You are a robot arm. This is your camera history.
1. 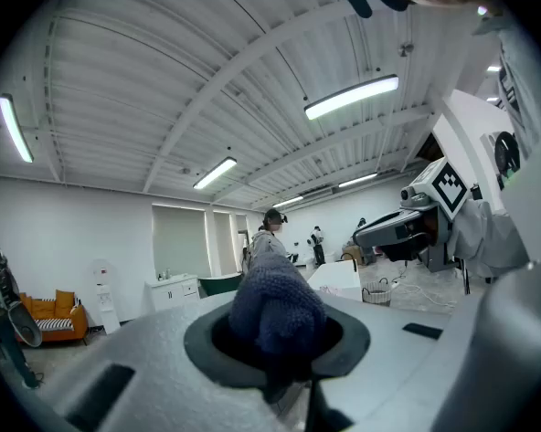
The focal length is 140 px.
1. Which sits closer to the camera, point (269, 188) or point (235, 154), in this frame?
Should be point (235, 154).
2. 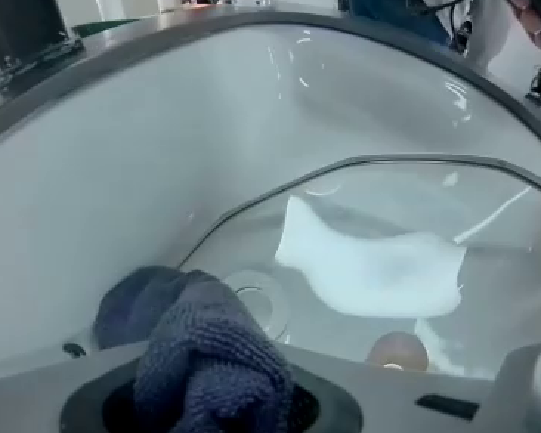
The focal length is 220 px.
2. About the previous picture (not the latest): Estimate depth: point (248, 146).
Point (248, 146) sits about 7.2 ft away.
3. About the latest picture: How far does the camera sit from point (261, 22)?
The depth is 0.6 ft.
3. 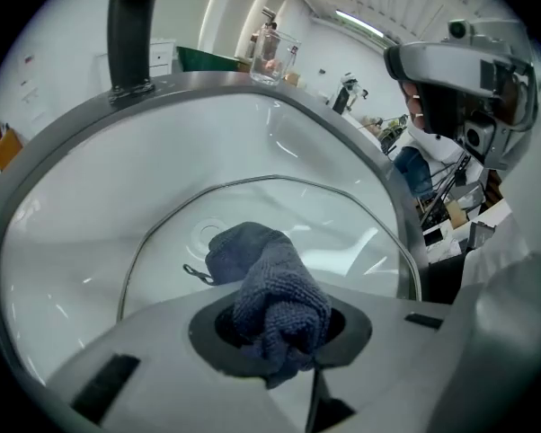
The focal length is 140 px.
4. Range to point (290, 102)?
0.7 ft, roughly.
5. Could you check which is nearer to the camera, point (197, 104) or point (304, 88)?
Point (197, 104), I think.
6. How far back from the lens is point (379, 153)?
It's roughly 0.9 ft from the lens.
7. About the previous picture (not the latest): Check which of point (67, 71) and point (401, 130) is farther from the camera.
Point (401, 130) is further away.
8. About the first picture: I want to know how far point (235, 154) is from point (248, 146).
Around 1.1 ft, point to point.
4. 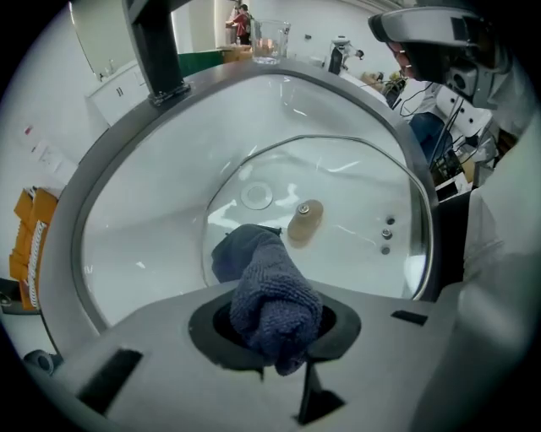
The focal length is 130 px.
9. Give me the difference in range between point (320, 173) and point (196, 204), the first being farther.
Point (320, 173) is farther by 0.2 ft.
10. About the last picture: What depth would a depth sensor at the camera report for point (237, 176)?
The camera is 0.8 ft from point (237, 176).
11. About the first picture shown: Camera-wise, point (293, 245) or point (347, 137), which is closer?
Point (347, 137) is the nearer one.
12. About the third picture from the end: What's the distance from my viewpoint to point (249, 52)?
Estimated at 0.6 ft.
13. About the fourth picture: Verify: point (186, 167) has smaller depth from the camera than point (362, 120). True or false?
true
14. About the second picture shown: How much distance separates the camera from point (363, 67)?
I'd estimate 0.7 ft.
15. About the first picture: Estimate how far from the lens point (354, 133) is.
It's roughly 6.4 ft from the lens.
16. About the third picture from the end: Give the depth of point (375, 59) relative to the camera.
That's 0.6 ft.
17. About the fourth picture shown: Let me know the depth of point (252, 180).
Depth: 0.8 ft.
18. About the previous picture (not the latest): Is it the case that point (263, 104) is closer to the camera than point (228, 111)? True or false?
false
